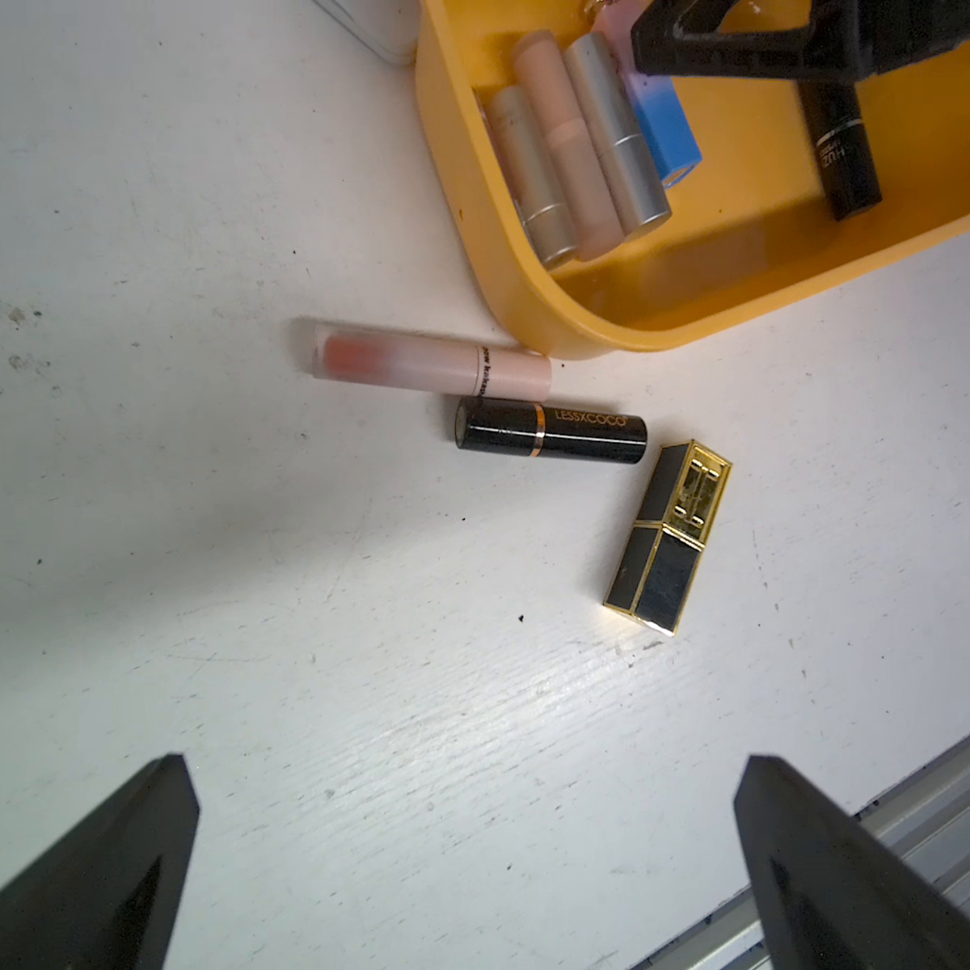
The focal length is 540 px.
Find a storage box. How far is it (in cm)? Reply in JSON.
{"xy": [557, 303], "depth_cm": 16.7}
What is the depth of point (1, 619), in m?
0.17
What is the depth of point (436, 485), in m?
0.22
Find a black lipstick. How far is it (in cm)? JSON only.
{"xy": [550, 432], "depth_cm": 21.3}
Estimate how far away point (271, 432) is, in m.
0.20
